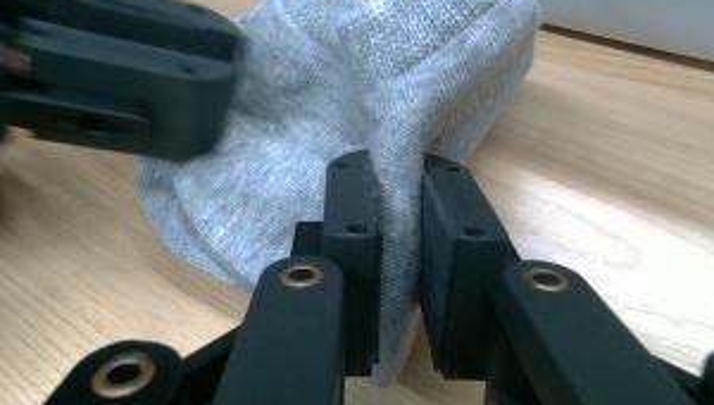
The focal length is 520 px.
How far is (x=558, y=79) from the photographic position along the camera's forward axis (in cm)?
13.6

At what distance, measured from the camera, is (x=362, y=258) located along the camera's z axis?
0.074m

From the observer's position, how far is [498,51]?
89 mm

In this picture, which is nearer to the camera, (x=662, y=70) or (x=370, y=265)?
(x=370, y=265)

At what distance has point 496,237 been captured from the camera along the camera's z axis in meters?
0.072

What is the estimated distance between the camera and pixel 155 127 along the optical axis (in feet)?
0.304

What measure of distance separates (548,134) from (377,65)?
0.060 meters

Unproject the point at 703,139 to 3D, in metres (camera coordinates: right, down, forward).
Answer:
(0.081, -0.015, 0.121)

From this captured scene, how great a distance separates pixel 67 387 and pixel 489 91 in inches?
3.18

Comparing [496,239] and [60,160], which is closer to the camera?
[496,239]

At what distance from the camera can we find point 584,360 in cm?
5.5

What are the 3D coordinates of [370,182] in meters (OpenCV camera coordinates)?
(0.002, -0.003, 0.087)

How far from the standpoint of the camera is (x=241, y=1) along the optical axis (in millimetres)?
178

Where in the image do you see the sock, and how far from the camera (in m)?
(372,82), 0.092 m

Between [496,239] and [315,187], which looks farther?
[315,187]

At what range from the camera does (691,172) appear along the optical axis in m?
0.117

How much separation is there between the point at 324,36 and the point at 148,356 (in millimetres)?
65
